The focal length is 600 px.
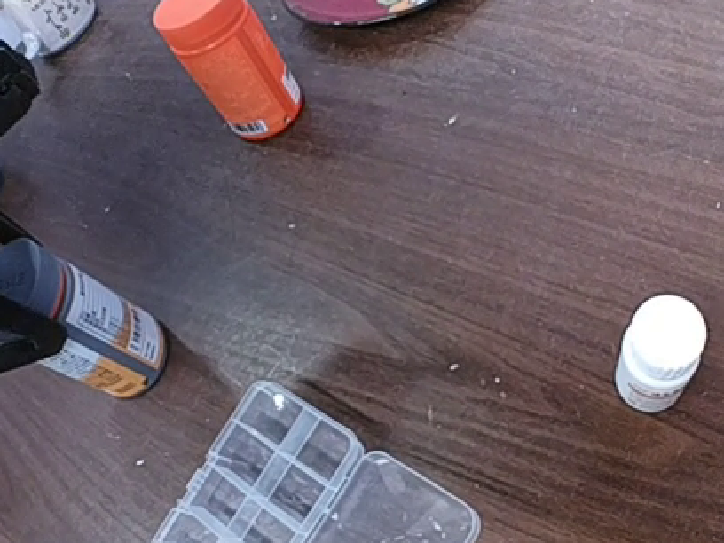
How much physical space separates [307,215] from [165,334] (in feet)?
0.360

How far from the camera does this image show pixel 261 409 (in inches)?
11.69

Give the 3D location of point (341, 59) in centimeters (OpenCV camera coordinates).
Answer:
(-1.4, -14.9, 40.6)

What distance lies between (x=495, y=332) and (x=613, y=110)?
151 mm

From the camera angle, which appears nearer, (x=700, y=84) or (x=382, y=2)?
(x=700, y=84)

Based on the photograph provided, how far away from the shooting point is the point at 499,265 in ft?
0.977

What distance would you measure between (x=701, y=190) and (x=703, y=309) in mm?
68

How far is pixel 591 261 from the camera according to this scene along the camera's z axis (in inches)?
11.15

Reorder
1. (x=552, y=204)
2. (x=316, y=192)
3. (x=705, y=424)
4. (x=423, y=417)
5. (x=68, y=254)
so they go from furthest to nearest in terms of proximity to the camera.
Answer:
(x=68, y=254) → (x=316, y=192) → (x=552, y=204) → (x=423, y=417) → (x=705, y=424)

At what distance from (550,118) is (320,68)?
167 millimetres

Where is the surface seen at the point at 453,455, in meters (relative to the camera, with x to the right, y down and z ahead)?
(0.042, 0.083, 0.262)

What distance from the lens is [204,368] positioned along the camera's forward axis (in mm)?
324

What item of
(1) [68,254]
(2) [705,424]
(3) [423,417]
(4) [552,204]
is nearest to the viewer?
(2) [705,424]

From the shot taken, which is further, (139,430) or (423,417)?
(139,430)

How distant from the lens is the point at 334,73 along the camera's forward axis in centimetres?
40.1

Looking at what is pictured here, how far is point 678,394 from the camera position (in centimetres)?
23.0

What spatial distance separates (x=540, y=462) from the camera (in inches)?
9.77

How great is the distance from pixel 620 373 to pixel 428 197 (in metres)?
0.143

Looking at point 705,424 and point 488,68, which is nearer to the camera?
point 705,424

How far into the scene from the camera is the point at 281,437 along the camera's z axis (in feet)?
0.943

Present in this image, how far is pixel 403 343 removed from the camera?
0.966 ft

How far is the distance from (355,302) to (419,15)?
0.225 meters

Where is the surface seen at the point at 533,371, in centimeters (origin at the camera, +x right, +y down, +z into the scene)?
(7.9, 4.5, 26.8)
